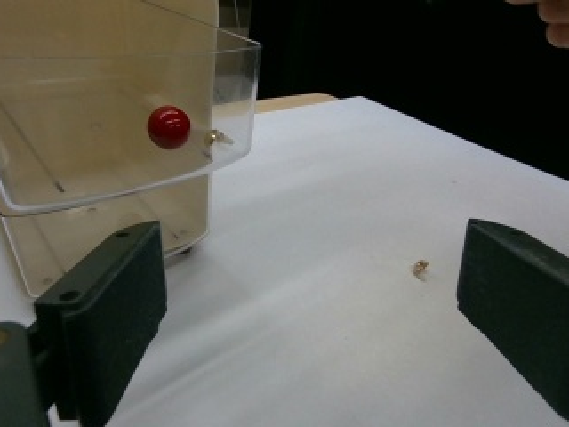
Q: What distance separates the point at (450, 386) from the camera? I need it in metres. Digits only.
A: 0.241
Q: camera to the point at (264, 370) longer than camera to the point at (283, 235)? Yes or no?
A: No.
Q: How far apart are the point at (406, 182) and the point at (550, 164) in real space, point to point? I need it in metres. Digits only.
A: 0.569
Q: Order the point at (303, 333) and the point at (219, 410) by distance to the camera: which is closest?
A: point at (219, 410)
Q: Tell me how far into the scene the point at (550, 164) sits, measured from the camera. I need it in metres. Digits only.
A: 0.837
